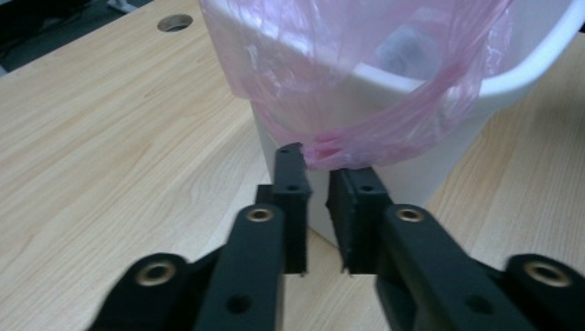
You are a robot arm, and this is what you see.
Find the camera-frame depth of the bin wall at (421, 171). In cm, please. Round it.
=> It's about 13 cm away.
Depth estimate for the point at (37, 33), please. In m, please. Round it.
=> It's 1.67 m away.
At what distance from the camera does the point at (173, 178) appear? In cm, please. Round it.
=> It's roughly 25 cm from the lens.
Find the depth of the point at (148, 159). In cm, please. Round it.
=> That's 27 cm.
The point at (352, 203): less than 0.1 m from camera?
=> yep
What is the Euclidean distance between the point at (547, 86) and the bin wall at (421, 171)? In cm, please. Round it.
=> That's roughly 28 cm.
